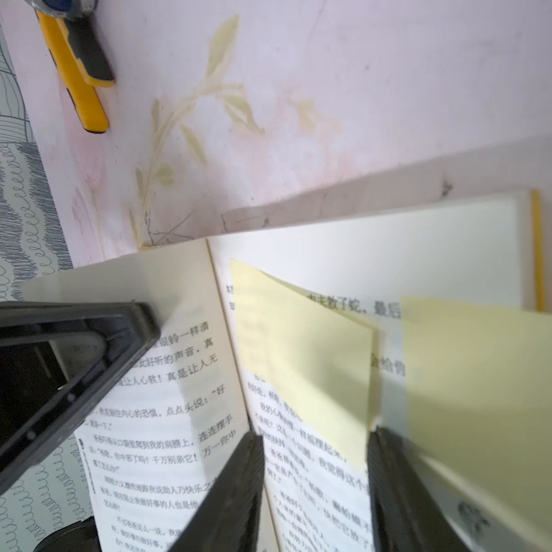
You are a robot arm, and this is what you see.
Input: When passing the pale yellow sticky note located at <305, 347> over to the book located at <158, 438>, does the object travel rightward in the photo?
[A] no
[B] yes
Output: A
Input: After a horizontal mirror of the image, is the book located at <158, 438> found to the left or right of the pale yellow sticky note located at <305, 347>?
[A] right
[B] left
Output: A
